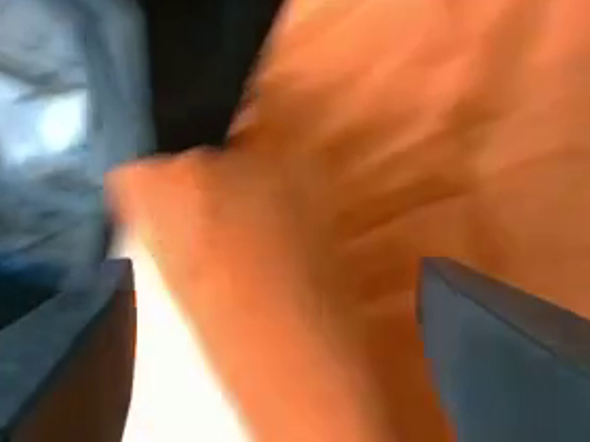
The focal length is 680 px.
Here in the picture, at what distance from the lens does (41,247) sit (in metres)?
2.333

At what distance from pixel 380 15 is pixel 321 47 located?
3.9cm

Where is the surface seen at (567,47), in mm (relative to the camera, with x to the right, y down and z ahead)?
(83, -54, 214)

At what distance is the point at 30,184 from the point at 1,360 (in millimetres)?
2052

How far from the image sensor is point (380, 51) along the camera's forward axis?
0.939 ft

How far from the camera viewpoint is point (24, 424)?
0.058 meters

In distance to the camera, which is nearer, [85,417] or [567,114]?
[85,417]

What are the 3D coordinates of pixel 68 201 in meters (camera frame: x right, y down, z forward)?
(-0.698, -0.061, 2.040)

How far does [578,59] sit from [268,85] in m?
0.173

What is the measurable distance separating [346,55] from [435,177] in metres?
0.089

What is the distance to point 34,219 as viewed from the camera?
7.736 feet

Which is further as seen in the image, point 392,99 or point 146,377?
point 146,377

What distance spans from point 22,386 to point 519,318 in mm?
57

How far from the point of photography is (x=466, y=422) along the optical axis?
102 mm

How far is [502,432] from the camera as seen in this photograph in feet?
0.290

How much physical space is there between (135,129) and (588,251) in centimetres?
12.6

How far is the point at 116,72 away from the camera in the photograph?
140 millimetres

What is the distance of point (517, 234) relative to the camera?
0.212 metres

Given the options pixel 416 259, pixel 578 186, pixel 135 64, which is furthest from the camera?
pixel 416 259

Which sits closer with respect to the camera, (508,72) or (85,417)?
(85,417)

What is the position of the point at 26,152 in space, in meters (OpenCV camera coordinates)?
(-1.062, -0.269, 2.588)

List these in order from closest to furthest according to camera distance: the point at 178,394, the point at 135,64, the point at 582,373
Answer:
the point at 582,373 < the point at 135,64 < the point at 178,394

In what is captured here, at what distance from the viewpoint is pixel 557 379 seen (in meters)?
0.077
